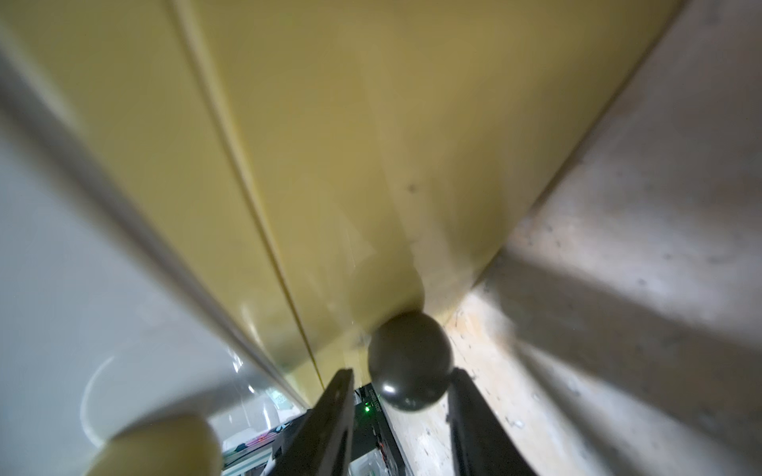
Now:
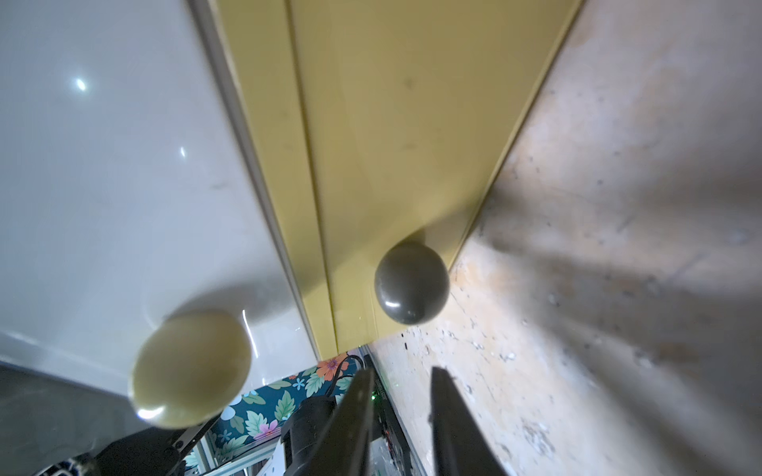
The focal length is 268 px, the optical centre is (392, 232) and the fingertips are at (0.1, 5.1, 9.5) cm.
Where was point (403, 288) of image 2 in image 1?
[399, 373]
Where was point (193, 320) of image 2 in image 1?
[146, 439]
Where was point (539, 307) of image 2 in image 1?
[554, 388]
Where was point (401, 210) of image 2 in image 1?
[396, 286]
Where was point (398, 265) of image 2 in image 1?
[394, 348]
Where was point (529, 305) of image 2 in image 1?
[542, 382]
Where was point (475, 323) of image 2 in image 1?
[477, 375]
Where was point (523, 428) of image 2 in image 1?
out of view
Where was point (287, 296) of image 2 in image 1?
[265, 379]
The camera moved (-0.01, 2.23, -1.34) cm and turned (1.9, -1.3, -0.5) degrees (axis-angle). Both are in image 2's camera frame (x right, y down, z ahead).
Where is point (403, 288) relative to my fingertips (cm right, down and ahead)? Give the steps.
In image 1: (399, 373)
Lens distortion: small
With the camera's turn undone = (399, 373) rotated by (-1.9, 1.3, 0.5) degrees = (404, 385)
Disparity in y = 385 - 288 = 97 px
Pixels from centre = 385 - 232 = 153 px
Depth = (focal length · move down - pixels from centre · move ahead) / disparity = (268 · 2.23 - 153 · (-1.34)) / 97 = (597.64 - (-205.02)) / 97 = 802.66 / 97 = 8.3 cm
Right of the camera = (x - centre x) · depth / focal length = (403 - 392) · 8.3 / 268 = 0.3 cm
Down from the camera = (y - centre y) · depth / focal length = (288 - 232) · 8.3 / 268 = 1.7 cm
From the fingertips = (right, down, depth) - fingertips = (0.3, 1.7, 8.3) - (0.1, 5.1, 9.5) = (0.2, -3.4, -1.2) cm
Is that point where the fingertips would close? no
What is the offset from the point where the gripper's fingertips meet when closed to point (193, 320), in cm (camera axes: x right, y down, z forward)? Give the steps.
In image 1: (146, 439)
Lens distortion: small
With the camera's turn undone = (146, 439) rotated by (-1.9, 1.3, 0.5) degrees = (149, 447)
Disparity in y = 447 - 320 = 127 px
Pixels from centre = 447 - 232 = 215 px
Depth = (focal length · move down - pixels from centre · move ahead) / disparity = (268 · 2.23 - 215 · (-1.34)) / 127 = (597.64 - (-288.1)) / 127 = 885.74 / 127 = 7.0 cm
Right of the camera = (x - centre x) · depth / focal length = (193 - 392) · 7.0 / 268 = -5.2 cm
Down from the camera = (y - centre y) · depth / focal length = (320 - 232) · 7.0 / 268 = 2.3 cm
From the fingertips = (right, down, depth) - fingertips = (-5.2, 2.3, 7.0) - (0.1, 5.1, 9.5) = (-5.3, -2.8, -2.5) cm
Is that point where the fingertips would close? no
